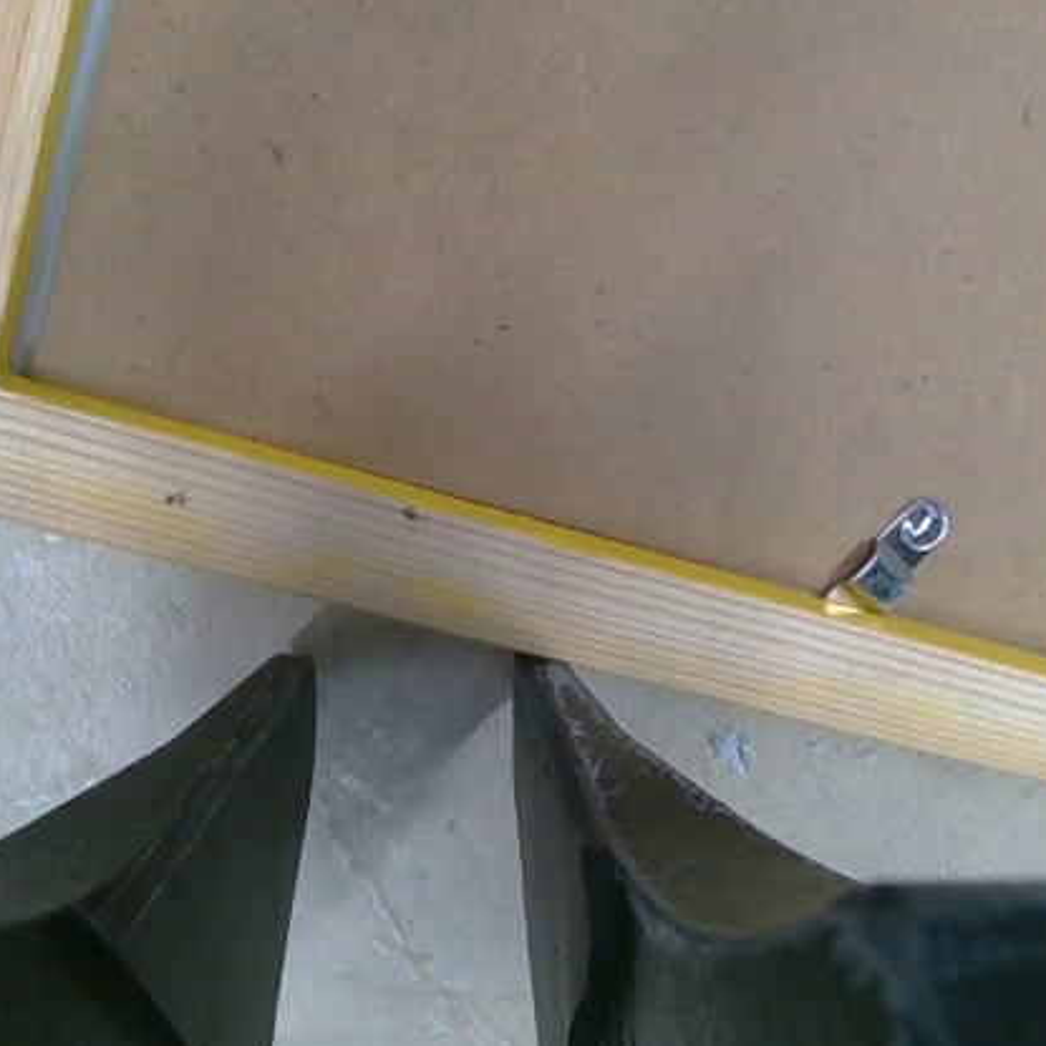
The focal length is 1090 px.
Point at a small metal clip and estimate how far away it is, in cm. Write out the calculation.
Location: (918, 528)
Edge pixels: (862, 603), (935, 503)
Span in pixels = √((935 − 862)² + (603 − 503)²) = 124 px
True span ≈ 1.6 cm
Depth = focal length × true span ÷ span in pixels = 1090 × 1.6 ÷ 124 = 14.1 cm
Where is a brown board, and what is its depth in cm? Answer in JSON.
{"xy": [694, 210], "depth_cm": 12.8}
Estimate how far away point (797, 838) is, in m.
0.171
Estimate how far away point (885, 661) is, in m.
0.148
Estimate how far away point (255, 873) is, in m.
0.103
